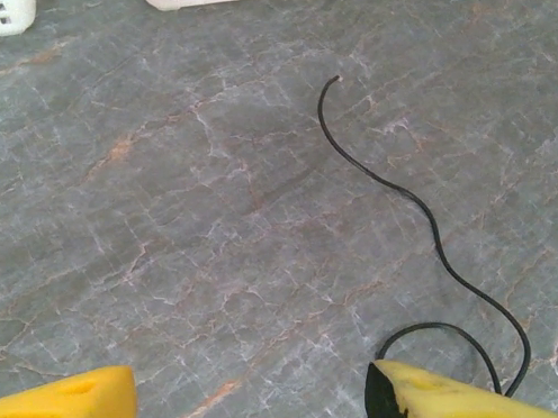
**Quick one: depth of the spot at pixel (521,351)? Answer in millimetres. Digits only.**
286

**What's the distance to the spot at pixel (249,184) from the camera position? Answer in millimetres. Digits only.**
300

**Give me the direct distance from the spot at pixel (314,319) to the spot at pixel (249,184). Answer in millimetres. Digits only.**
98

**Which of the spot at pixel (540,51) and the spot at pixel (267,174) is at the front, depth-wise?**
spot at pixel (267,174)

